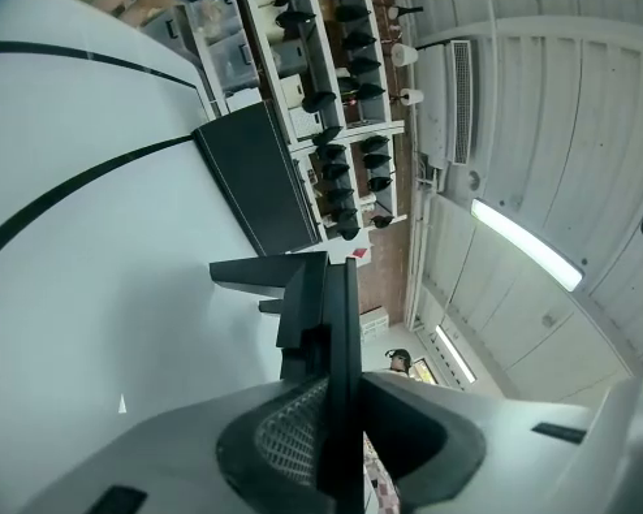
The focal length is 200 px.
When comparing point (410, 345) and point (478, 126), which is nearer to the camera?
point (478, 126)

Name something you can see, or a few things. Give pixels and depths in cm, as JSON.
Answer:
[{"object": "handset", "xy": [316, 303], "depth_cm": 11.9}]

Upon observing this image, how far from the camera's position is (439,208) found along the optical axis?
2.876m

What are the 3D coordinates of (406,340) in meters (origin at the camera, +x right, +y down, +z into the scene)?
(2.357, 2.322, 4.835)

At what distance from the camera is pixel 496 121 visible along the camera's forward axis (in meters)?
1.353

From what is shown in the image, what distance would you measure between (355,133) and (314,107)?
17.54 inches

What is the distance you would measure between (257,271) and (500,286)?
9.926 ft

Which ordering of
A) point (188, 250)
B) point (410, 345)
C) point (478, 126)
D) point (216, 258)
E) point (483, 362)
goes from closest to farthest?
point (188, 250)
point (216, 258)
point (478, 126)
point (483, 362)
point (410, 345)

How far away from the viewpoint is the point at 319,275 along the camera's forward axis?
0.124 metres

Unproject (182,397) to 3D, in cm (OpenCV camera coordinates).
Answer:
(-7.3, 6.9, 7.5)

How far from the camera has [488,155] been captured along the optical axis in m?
1.473

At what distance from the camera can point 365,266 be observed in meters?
3.660

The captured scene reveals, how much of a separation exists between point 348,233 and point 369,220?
1.389 feet

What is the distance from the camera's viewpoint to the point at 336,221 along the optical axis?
208.5 cm

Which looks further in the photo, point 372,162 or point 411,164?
point 411,164

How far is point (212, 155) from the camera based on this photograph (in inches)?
8.39

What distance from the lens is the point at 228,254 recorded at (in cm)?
20.5

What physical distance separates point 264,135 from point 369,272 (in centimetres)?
374.9
